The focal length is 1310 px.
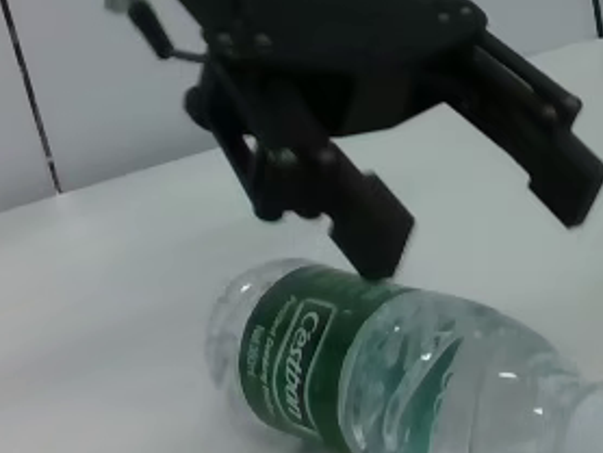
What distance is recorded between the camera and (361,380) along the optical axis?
1.344 feet

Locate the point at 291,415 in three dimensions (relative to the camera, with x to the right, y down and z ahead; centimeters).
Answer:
(-0.3, 6.1, 43.9)

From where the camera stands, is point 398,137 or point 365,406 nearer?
point 365,406

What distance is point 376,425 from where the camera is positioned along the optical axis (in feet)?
1.322

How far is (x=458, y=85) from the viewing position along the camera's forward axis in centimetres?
37.5

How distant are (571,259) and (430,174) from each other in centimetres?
17.2

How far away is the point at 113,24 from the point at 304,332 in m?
0.481

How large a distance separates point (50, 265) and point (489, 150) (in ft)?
0.826

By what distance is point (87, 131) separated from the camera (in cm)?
88.2

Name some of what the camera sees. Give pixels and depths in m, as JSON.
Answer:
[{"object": "bottle", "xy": [426, 382], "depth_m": 0.396}]

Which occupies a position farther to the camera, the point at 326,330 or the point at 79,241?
the point at 79,241

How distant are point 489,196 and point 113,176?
0.308m

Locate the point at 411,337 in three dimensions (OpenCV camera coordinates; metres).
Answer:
(0.034, 0.034, 0.409)

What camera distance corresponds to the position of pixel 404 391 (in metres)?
0.398

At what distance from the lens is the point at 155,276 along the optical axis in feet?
2.219

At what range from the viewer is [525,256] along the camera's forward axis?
23.28 inches

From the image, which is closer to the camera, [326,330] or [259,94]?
[259,94]

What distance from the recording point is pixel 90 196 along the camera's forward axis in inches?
33.20
